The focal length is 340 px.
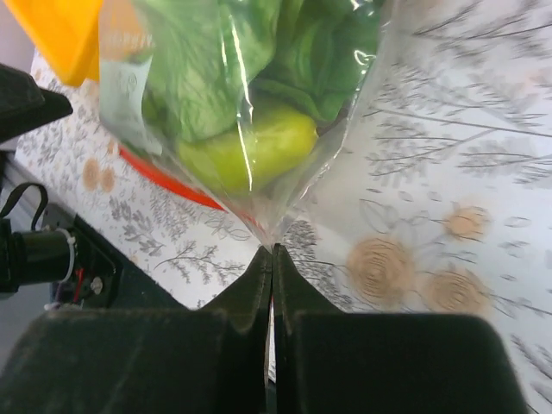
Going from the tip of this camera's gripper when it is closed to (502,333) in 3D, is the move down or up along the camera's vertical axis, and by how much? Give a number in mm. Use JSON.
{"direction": "down", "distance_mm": 41}

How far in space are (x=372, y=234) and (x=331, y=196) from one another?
36 mm

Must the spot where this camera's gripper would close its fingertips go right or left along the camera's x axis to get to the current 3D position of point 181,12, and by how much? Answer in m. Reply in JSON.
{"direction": "left", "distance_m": 0.042}

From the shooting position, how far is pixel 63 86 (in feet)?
1.510

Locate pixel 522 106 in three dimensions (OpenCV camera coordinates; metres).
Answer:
(0.119, -0.051, 0.162)

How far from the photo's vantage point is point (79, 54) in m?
0.298

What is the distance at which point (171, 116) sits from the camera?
16.9 centimetres

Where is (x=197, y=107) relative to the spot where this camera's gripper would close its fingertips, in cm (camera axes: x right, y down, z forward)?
(-3.6, -6.9, 1.2)

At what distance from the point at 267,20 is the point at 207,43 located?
2.9 cm

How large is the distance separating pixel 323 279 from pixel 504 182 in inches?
4.56

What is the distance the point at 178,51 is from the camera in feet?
0.522

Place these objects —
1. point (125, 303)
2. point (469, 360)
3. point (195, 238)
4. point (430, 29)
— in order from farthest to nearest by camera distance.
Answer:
point (125, 303) > point (195, 238) > point (430, 29) > point (469, 360)

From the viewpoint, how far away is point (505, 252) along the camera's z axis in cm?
16.5

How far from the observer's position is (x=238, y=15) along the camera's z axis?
148mm

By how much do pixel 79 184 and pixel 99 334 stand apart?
452mm

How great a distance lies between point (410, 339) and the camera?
1.27 inches

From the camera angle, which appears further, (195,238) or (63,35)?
(63,35)

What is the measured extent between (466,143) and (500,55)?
0.149 feet

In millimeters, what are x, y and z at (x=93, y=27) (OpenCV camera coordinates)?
(-158, -159, 290)

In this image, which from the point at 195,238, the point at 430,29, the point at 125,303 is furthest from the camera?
the point at 125,303

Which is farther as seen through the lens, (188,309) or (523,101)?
(188,309)

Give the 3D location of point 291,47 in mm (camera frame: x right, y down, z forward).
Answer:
(7, -76, 155)

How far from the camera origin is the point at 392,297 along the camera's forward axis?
0.195 meters

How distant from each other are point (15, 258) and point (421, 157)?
39.4 centimetres

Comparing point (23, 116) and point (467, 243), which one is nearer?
point (467, 243)

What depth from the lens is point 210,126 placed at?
0.162 meters

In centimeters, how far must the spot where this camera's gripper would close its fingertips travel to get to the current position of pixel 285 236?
9.1
